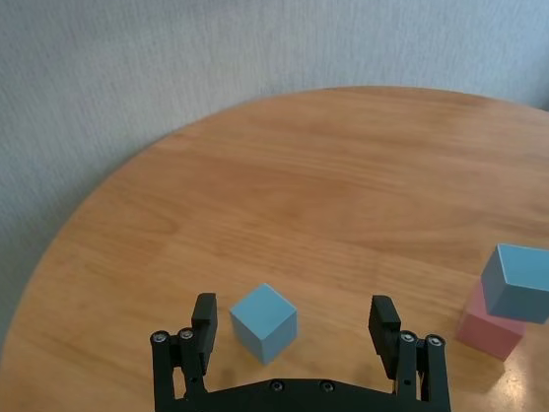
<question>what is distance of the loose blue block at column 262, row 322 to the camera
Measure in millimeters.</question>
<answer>226 millimeters</answer>
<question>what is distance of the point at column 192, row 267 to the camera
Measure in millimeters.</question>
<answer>300 millimeters</answer>
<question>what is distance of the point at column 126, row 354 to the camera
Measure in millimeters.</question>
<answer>246 millimeters</answer>
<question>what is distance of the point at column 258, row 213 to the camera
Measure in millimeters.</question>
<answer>344 millimeters</answer>
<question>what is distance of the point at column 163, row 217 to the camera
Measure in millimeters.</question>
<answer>345 millimeters</answer>
